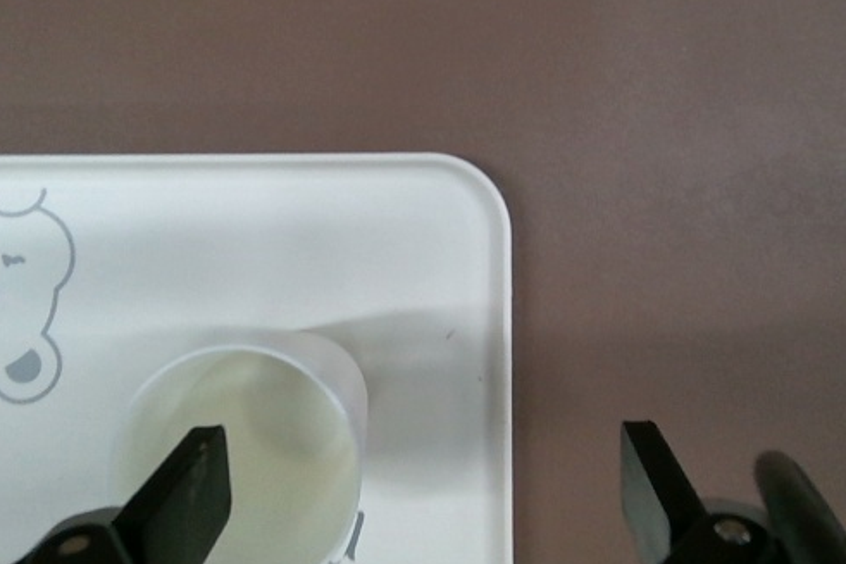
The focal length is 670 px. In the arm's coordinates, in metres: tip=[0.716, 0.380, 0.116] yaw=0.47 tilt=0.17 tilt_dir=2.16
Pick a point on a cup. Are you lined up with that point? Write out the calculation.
Cup: pixel (285, 394)
Where the gripper would land: (444, 348)
Error right in the picture ≈ -0.067 m
Error up in the picture ≈ -0.017 m
Picture right, in the arm's axes = (cos(yaw), sin(yaw)) = (cos(0.47), sin(0.47)) = (0.892, 0.453)
Picture up, in the arm's axes = (-sin(yaw), cos(yaw)) = (-0.453, 0.892)
Move = error right * picture right + error up * picture up = -0.067 * (0.892, 0.453) + (-0.017) * (-0.453, 0.892) = (-0.052, -0.046) m
Target = tip + move = (0.716, 0.380) + (-0.052, -0.046) = (0.664, 0.334) m
Distance to move = sqrt((-0.052)^2 + (-0.046)^2) = 0.069 m
Lined up (within 0.02 m)? 0.069 >= 0.02, so no
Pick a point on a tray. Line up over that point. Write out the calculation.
Tray: pixel (71, 273)
Where the gripper would land: (444, 348)
Error right in the picture ≈ -0.158 m
Error up in the picture ≈ 0.034 m
Picture right, in the arm's axes = (cos(yaw), sin(yaw)) = (cos(0.47), sin(0.47)) = (0.892, 0.453)
Picture up, in the arm's axes = (-sin(yaw), cos(yaw)) = (-0.453, 0.892)
Move = error right * picture right + error up * picture up = -0.158 * (0.892, 0.453) + 0.034 * (-0.453, 0.892) = (-0.156, -0.041) m
Target = tip + move = (0.716, 0.380) + (-0.156, -0.041) = (0.560, 0.339) m
Distance to move = sqrt((-0.156)^2 + (-0.041)^2) = 0.161 m
Already lined up (within 0.02 m)? 0.161 >= 0.02, so no
